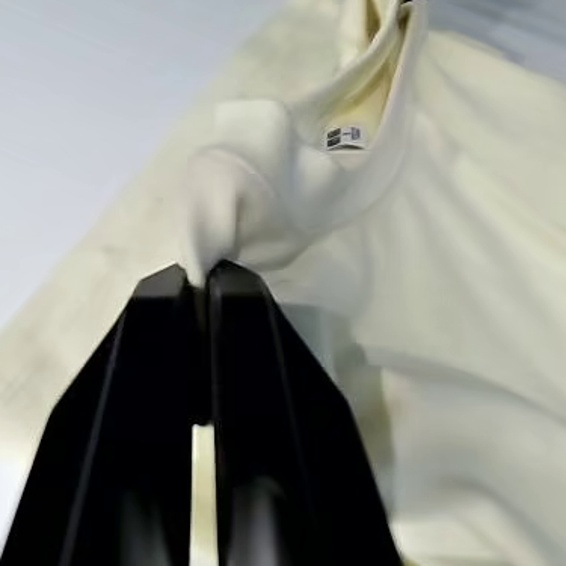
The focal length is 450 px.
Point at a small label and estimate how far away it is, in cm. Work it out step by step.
Location: (347, 136)
Endpoints: (324, 138), (363, 136)
Apparent span = √((363 - 324)² + (138 - 136)²) = 39 px
Real span ≈ 1.7 cm
Distance from the camera = focal length × real span / apparent span = 450 × 1.7 / 39 = 19.6 cm
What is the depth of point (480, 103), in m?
0.243
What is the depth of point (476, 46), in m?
0.265
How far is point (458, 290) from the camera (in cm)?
19.0
